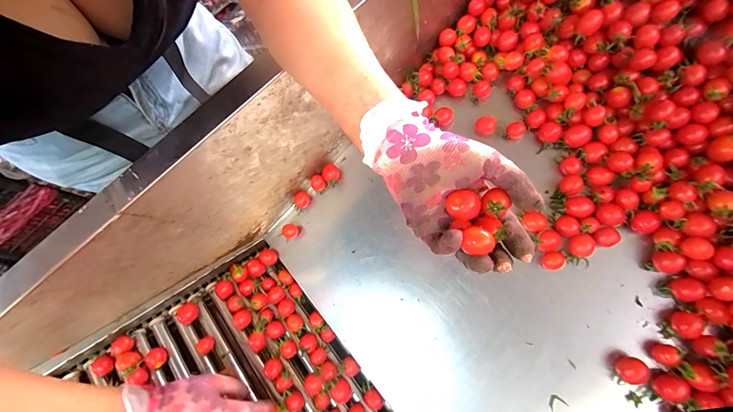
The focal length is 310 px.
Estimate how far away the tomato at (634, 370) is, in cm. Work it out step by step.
Edge pixels: (614, 370), (651, 370)
Actual size ≈ 4.4 cm
Apparent size = 651 - 614 = 37 px
Distance = focal length * actual size / apparent size = 310 * 4.4 / 37 = 36.9 cm
